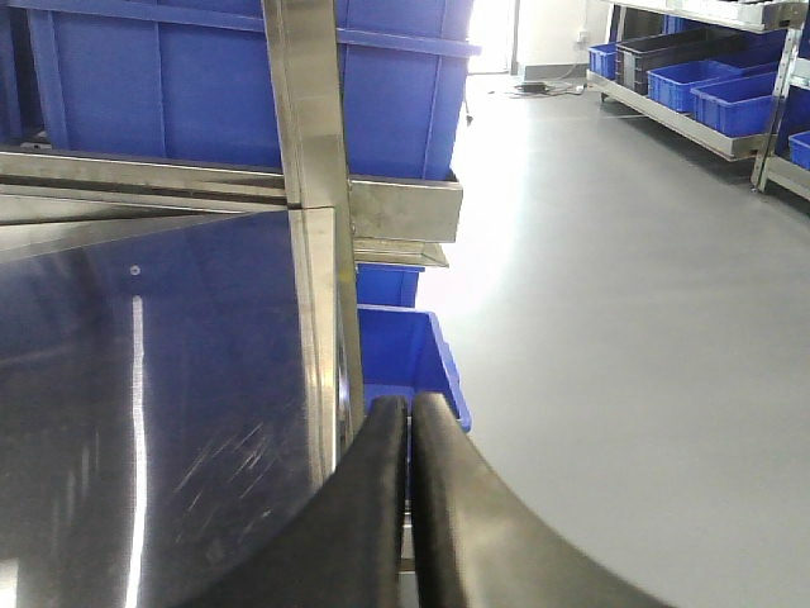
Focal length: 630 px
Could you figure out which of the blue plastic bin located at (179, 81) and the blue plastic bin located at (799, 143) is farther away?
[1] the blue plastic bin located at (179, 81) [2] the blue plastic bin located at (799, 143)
[2] the blue plastic bin located at (799, 143)
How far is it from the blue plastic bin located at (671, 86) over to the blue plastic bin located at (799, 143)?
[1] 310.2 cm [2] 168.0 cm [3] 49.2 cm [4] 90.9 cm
[4] 90.9 cm
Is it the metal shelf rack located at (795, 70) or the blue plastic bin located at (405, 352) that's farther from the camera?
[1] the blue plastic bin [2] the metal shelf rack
[2] the metal shelf rack
